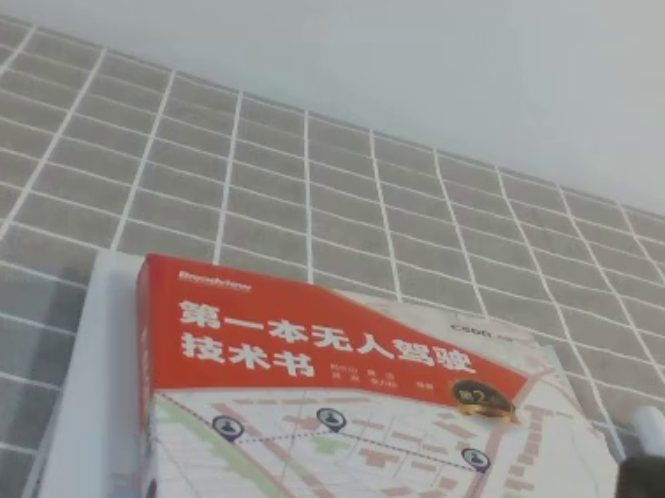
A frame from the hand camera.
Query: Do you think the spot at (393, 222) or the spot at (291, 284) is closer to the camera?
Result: The spot at (291, 284)
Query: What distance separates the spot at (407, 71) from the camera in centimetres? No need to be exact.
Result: 75 centimeters
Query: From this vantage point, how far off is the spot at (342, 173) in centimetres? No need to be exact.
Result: 68 centimeters
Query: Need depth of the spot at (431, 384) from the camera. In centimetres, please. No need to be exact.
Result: 40 centimeters
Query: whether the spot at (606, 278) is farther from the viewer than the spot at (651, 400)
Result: Yes
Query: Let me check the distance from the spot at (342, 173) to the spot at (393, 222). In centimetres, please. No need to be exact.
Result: 6 centimeters
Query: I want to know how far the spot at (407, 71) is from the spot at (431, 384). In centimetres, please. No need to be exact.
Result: 39 centimeters
